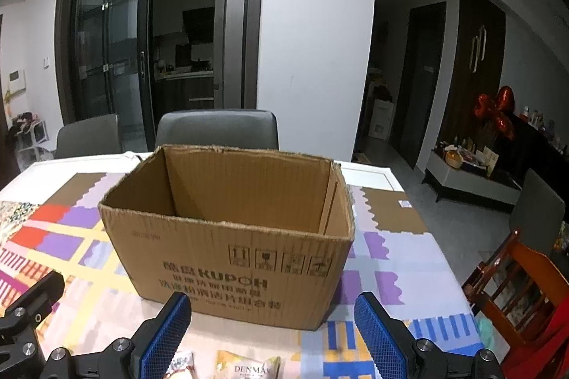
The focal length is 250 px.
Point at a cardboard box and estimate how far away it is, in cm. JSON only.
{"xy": [229, 247], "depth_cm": 18.9}
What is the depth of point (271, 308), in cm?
24.0
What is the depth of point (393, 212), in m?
0.471
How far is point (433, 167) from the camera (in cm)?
197.6
